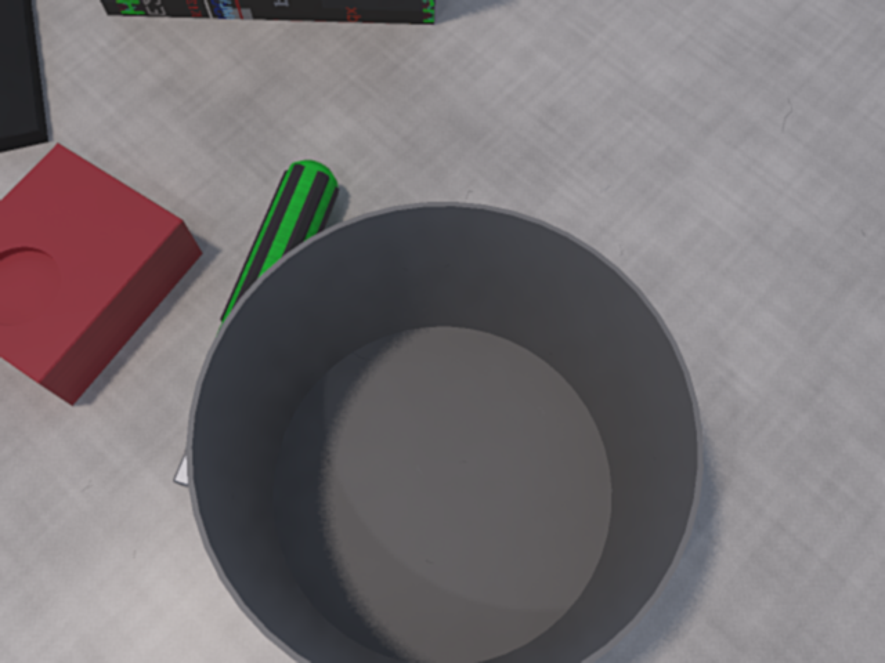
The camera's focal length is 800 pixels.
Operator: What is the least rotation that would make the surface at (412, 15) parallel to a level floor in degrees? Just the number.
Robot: 90
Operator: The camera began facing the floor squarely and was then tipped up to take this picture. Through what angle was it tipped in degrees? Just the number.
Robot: 22
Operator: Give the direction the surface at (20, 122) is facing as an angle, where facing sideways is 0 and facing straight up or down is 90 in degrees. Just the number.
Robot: 90
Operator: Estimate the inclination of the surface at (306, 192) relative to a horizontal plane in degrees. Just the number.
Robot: 7
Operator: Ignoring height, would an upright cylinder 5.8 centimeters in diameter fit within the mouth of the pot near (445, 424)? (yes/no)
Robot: Yes.
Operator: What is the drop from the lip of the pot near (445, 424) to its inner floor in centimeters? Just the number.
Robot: 7.2
